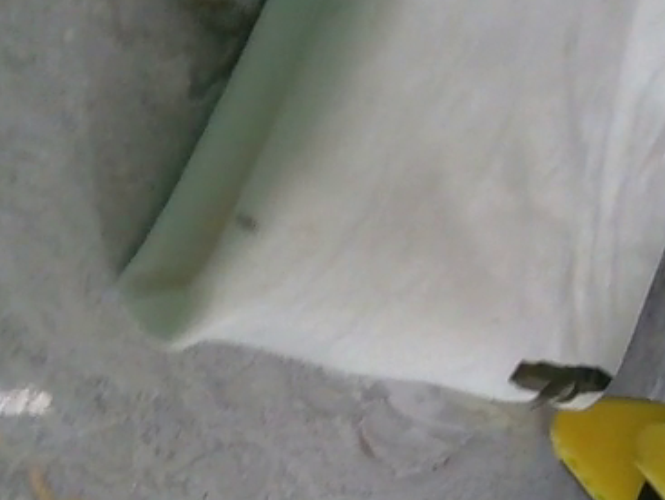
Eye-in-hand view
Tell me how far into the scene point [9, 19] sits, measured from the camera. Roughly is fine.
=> 3 inches
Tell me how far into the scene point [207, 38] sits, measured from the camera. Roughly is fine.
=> 4 inches
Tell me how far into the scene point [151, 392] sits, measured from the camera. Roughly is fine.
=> 5 inches
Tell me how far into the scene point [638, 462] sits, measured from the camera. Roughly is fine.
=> 10 inches
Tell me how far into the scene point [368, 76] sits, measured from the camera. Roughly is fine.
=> 4 inches
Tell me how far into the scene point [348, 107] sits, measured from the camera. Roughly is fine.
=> 4 inches
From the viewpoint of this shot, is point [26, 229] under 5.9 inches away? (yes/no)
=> yes
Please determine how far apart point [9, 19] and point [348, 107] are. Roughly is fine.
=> 2 inches
